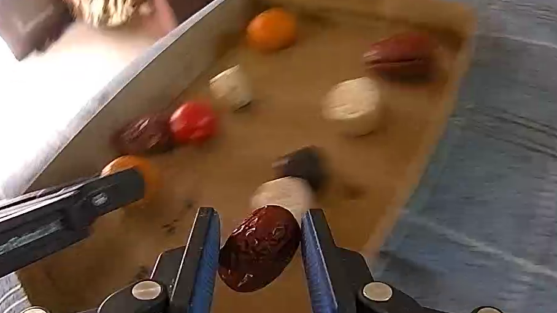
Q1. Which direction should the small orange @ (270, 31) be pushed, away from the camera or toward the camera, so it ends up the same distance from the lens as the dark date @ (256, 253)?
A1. toward the camera

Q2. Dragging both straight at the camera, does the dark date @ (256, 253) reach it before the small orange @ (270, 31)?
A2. yes

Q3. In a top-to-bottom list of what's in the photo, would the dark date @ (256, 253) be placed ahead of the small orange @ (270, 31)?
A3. no

